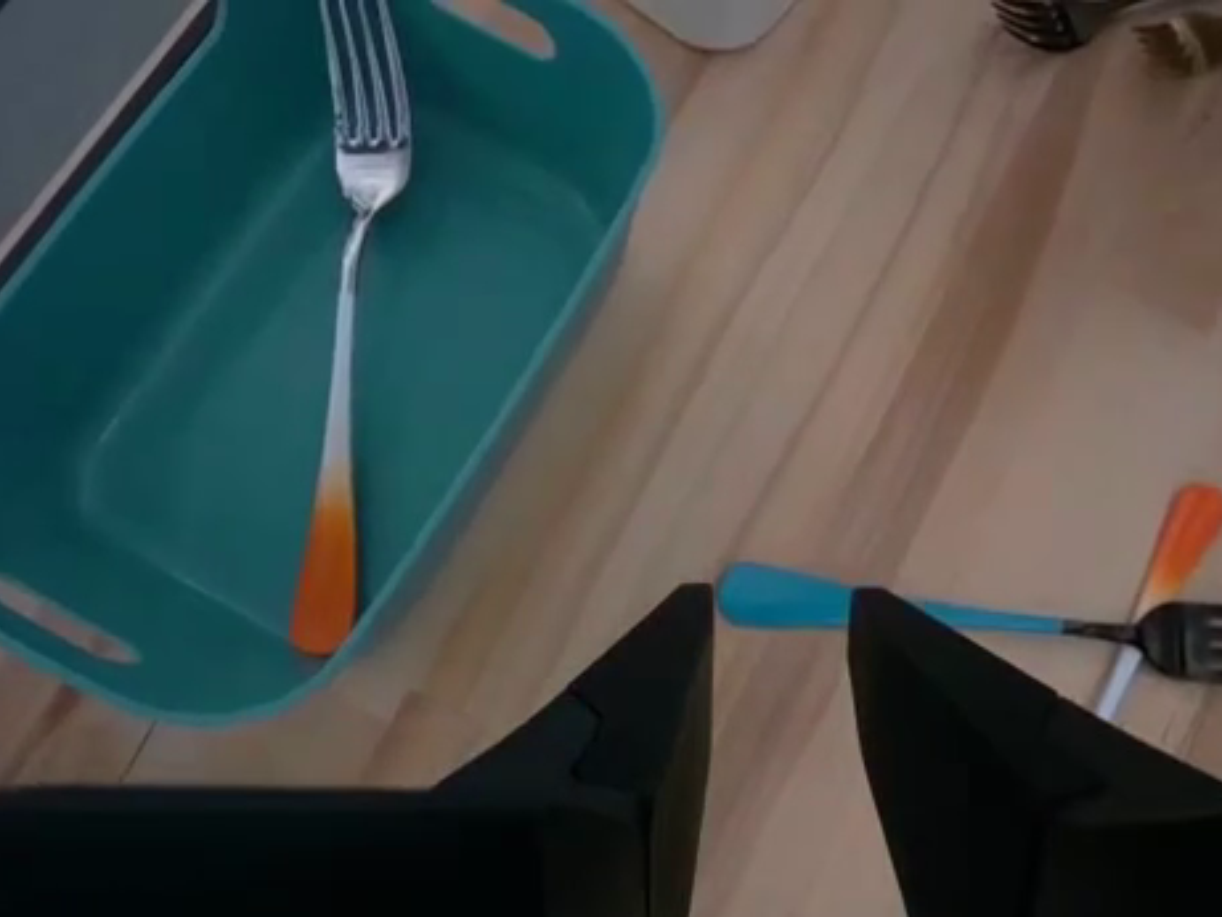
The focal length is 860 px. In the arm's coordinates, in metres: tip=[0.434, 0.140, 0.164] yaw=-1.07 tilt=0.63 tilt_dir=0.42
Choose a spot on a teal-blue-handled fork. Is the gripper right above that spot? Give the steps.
Teal-blue-handled fork: pixel (1032, 624)
Going straight down, the gripper lands at: (722, 693)
Gap right in the image ≈ 0.102 m
Gap up in the image ≈ 0.022 m
Image right, in the arm's axes = (cos(yaw), sin(yaw)) = (cos(-1.07), sin(-1.07)) = (0.480, -0.877)
Image up, in the arm's axes = (-sin(yaw), cos(yaw)) = (0.877, 0.480)
Move = gap right × image right + gap up × image up = 0.102 × (0.480, -0.877) + 0.022 × (0.877, 0.480) = (0.068, -0.079) m
New position = tip + move = (0.434, 0.140) + (0.068, -0.079) = (0.502, 0.061) m
Distance to move = √(0.068² + (-0.079)²) = 0.104 m
Lined up (within 0.02 m)? 0.104 ≥ 0.02, so no
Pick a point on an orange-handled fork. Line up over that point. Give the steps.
Orange-handled fork: pixel (345, 348)
Going straight down, the gripper lands at: (722, 693)
Gap right in the image ≈ -0.122 m
Gap up in the image ≈ 0.107 m
Image right, in the arm's axes = (cos(yaw), sin(yaw)) = (cos(-1.07), sin(-1.07)) = (0.480, -0.877)
Image up, in the arm's axes = (-sin(yaw), cos(yaw)) = (0.877, 0.480)
Move = gap right × image right + gap up × image up = -0.122 × (0.480, -0.877) + 0.107 × (0.877, 0.480) = (0.035, 0.158) m
New position = tip + move = (0.434, 0.140) + (0.035, 0.158) = (0.469, 0.298) m
Distance to move = √(0.035² + 0.158²) = 0.162 m
Lined up before moving (within 0.02 m)? 0.162 ≥ 0.02, so no
